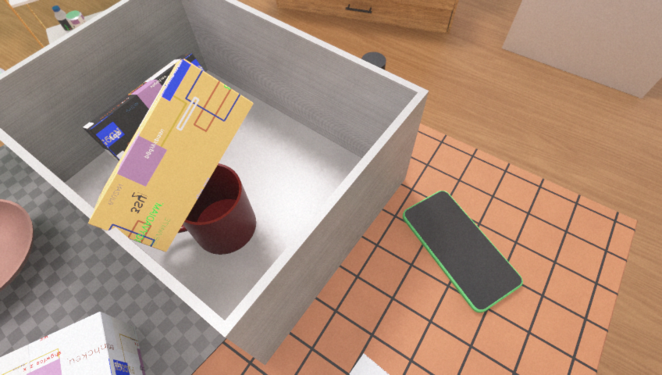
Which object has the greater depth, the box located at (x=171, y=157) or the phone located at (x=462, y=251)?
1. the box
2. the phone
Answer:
2
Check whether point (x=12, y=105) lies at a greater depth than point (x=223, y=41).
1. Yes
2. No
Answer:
2
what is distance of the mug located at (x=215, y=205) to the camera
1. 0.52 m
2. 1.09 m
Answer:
1
